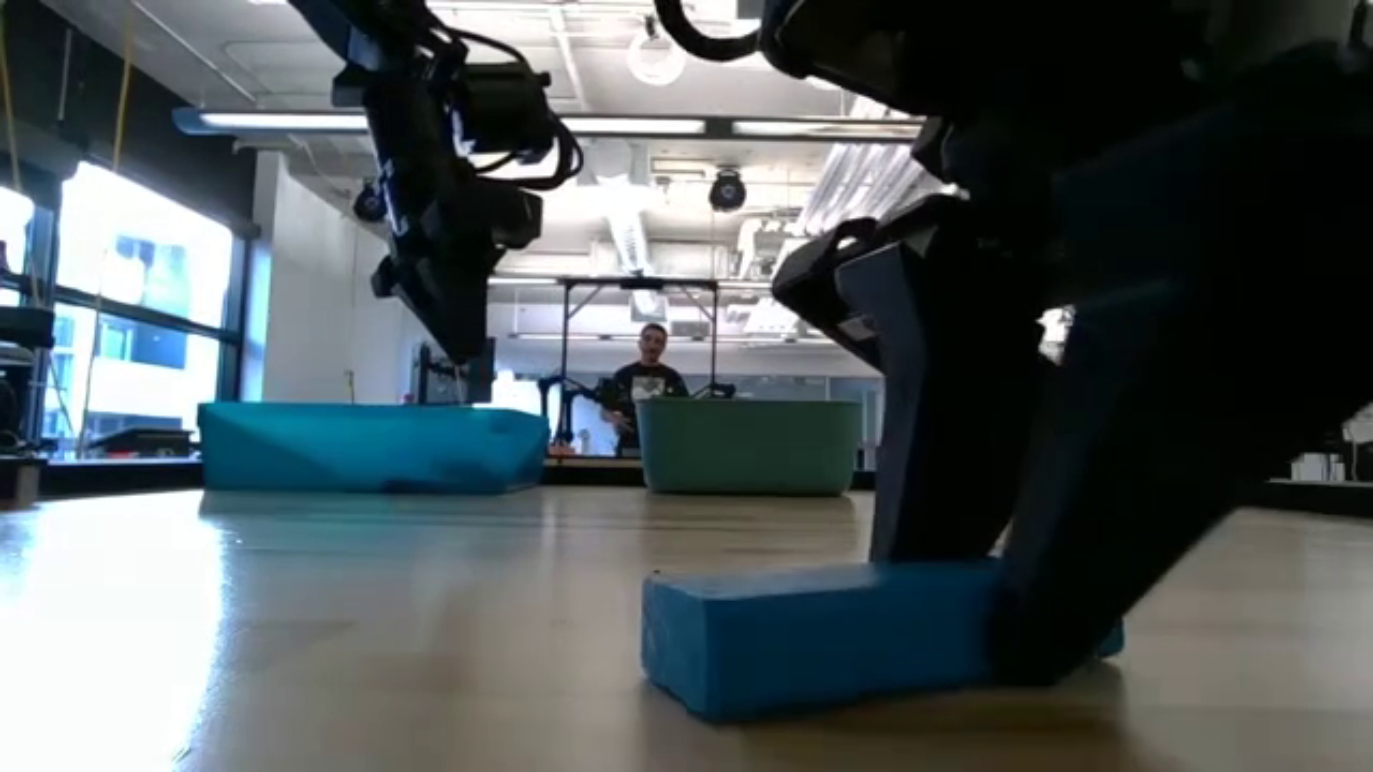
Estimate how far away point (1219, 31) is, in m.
0.116
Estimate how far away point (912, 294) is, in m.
0.153
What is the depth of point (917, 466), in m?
0.140
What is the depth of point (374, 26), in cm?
49.0
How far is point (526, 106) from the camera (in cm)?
54.7
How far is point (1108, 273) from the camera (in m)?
0.111
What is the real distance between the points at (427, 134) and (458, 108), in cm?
4.6
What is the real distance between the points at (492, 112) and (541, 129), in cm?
4.2
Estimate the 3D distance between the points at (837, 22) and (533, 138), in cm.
47.4
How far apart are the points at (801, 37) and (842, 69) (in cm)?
1.6
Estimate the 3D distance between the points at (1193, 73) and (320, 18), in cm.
56.4
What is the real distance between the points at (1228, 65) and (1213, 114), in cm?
1.9
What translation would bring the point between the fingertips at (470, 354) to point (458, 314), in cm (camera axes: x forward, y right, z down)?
-2.9, 0.0, -2.8
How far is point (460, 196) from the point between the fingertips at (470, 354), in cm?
13.3
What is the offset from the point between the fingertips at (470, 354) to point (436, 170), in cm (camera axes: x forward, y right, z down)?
-2.8, -1.6, -13.2
